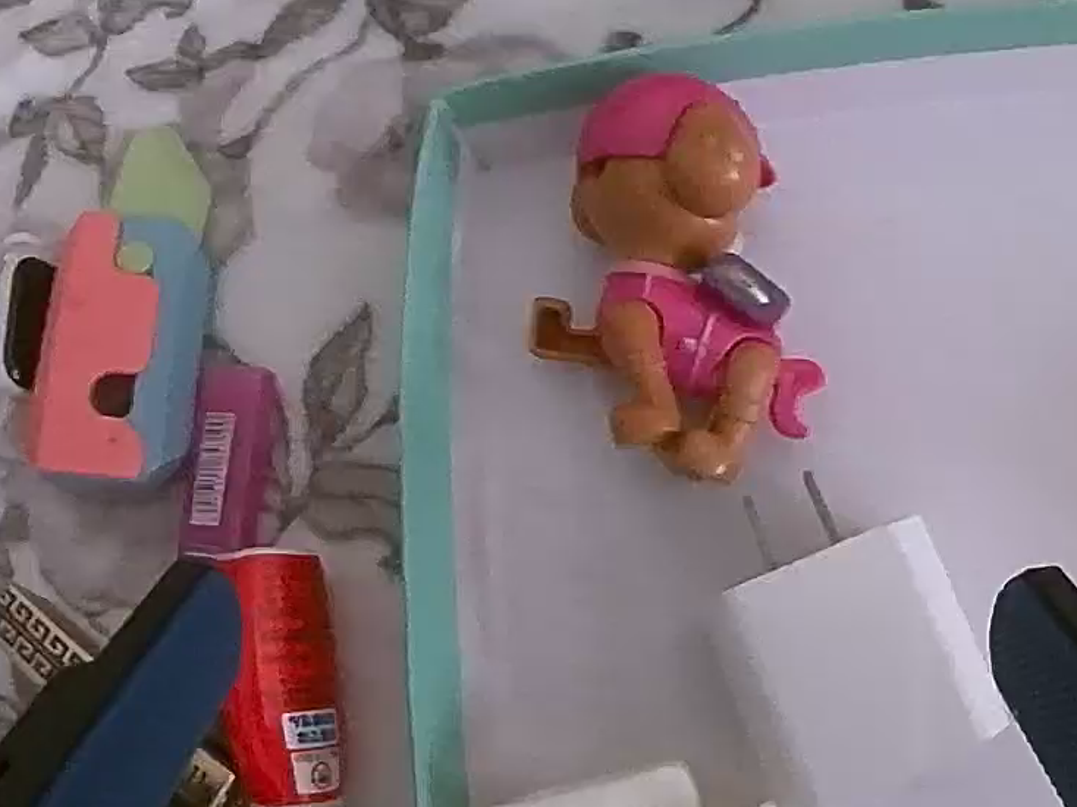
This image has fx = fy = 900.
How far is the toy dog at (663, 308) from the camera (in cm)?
17.0
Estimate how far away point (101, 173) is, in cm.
24.1
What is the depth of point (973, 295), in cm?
18.0
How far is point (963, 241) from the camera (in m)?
0.18
